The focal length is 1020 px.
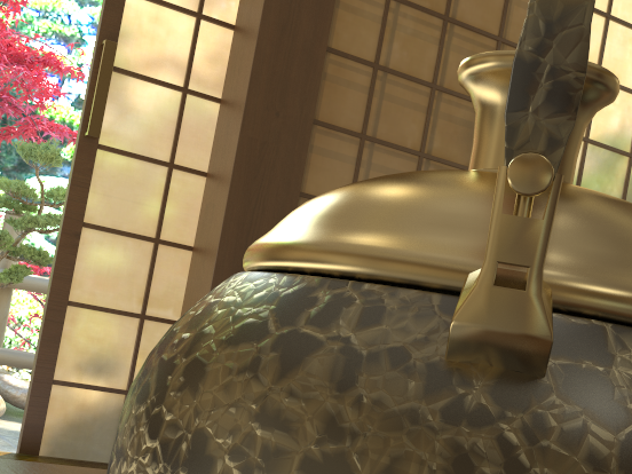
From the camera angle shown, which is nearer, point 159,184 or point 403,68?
point 159,184

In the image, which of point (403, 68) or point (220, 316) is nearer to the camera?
point (220, 316)

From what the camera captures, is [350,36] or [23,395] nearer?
[350,36]

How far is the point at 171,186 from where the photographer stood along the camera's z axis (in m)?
3.30

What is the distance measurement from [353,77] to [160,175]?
0.76 m

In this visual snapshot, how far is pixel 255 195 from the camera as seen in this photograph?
323 centimetres

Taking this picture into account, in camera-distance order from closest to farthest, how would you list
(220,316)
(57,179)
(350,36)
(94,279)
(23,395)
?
(220,316), (94,279), (350,36), (23,395), (57,179)

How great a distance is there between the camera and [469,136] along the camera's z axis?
3798mm

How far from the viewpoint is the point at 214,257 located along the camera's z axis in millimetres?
3172

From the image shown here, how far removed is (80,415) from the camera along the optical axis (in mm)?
3140

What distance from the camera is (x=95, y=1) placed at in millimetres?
9499

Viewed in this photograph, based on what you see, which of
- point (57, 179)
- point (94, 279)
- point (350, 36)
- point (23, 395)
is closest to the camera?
point (94, 279)

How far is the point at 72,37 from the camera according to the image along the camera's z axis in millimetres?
9397

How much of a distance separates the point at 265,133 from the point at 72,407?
1058mm

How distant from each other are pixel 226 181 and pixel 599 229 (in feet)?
9.96

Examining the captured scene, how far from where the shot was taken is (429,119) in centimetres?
370

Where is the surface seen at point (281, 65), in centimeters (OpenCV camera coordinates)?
(-11, -54, 328)

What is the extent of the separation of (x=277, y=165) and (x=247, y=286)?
121 inches

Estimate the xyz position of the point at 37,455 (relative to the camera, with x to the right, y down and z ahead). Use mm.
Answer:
(-860, 672, 3055)

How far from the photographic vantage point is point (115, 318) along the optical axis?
10.5 feet

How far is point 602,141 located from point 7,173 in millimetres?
6345

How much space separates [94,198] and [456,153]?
1.36m

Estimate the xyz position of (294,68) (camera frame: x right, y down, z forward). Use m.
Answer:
(-0.07, -0.54, 3.31)
